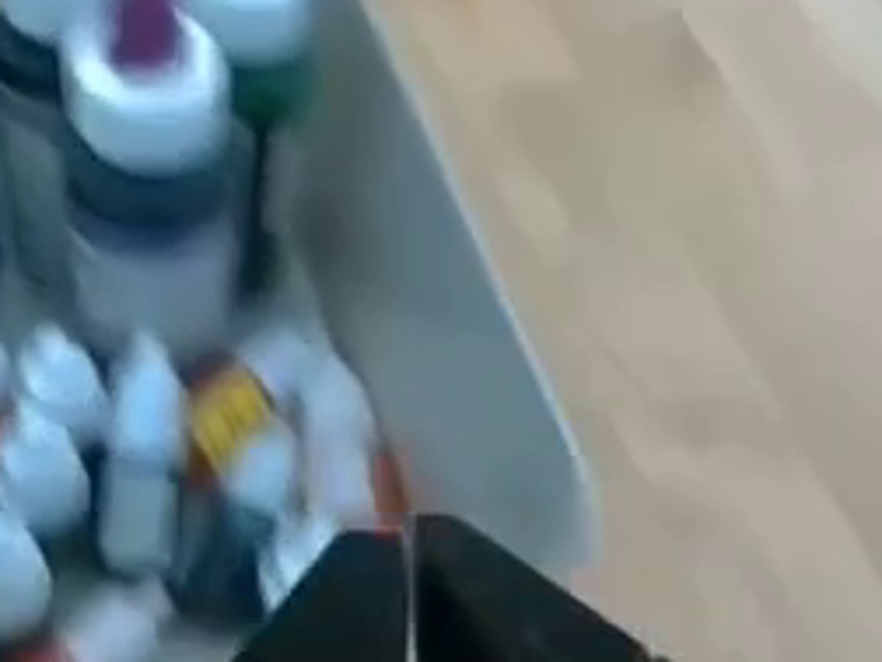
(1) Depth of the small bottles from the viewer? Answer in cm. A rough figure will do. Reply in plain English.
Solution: 23cm or so.
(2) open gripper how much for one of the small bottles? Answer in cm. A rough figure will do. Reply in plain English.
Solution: Looks like 2cm.
